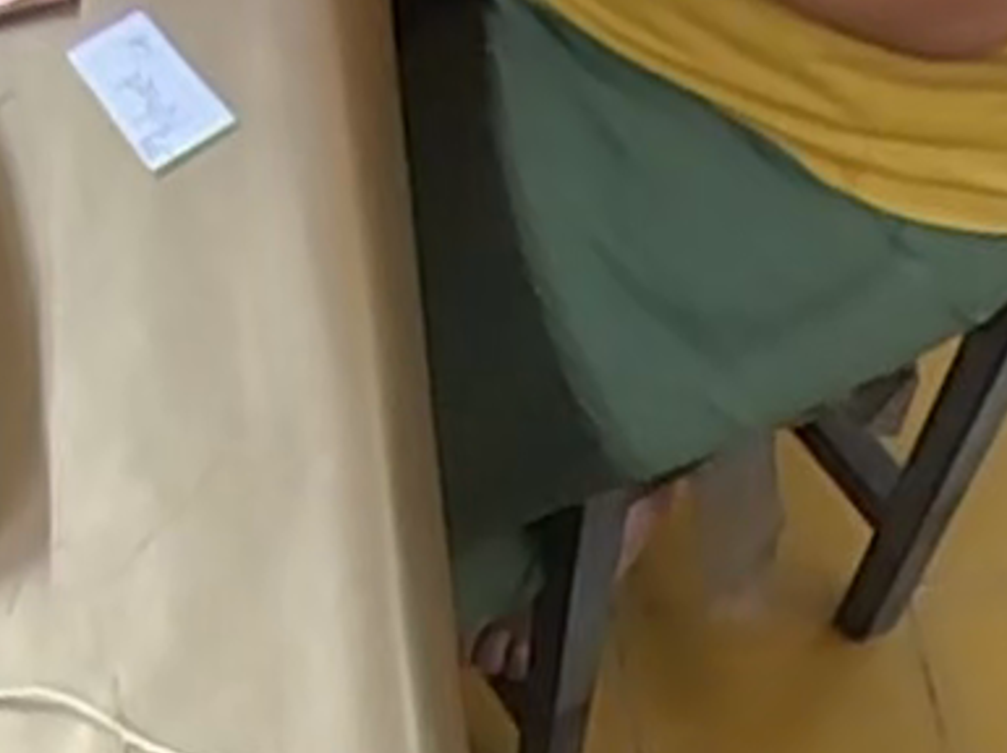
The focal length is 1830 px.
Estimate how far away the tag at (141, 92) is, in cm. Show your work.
Opposite edges: (104, 25), (197, 153)
Real span ≈ 4.6 cm
Span in pixels = √((197 - 104)² + (153 - 25)²) = 158 px
Depth = focal length × real span / span in pixels = 1830 × 4.6 / 158 = 53.3 cm
